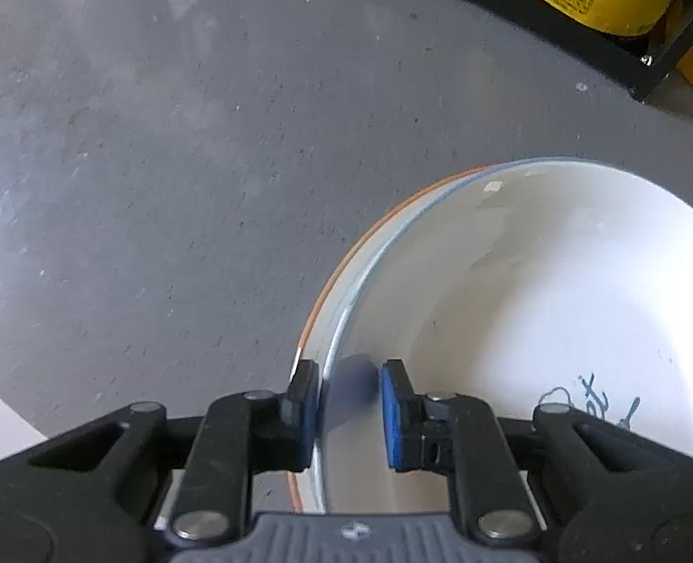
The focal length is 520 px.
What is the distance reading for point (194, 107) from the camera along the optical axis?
0.23 meters

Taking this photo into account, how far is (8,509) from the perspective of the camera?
54mm

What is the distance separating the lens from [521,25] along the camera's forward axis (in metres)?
0.26

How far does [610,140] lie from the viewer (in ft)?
0.81

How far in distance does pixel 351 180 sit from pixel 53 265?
5.68 inches

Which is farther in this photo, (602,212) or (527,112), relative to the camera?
(527,112)

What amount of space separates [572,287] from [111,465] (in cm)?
18.1

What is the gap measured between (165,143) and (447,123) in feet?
0.45

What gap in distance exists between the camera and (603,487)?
0.06m

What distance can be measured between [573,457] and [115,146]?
0.765ft

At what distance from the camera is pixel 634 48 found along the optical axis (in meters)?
0.24

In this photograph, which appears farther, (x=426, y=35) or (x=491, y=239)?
(x=426, y=35)

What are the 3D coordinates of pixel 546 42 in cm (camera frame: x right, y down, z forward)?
(11.6, -13.7, 26.1)

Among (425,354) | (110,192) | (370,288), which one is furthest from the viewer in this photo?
(110,192)

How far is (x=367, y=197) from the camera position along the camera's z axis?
0.23 metres

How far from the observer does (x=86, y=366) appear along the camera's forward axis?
20.3cm

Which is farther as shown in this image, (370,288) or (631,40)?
(631,40)

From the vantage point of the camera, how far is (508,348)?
0.626ft

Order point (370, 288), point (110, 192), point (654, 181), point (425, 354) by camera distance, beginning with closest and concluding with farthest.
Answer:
point (370, 288), point (425, 354), point (110, 192), point (654, 181)

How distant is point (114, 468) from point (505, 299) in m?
0.16

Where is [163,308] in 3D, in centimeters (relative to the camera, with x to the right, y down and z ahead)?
(-7.8, 1.2, 21.2)

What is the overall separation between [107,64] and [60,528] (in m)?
0.25

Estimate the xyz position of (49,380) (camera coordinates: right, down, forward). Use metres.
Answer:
(-0.131, 0.046, 0.200)
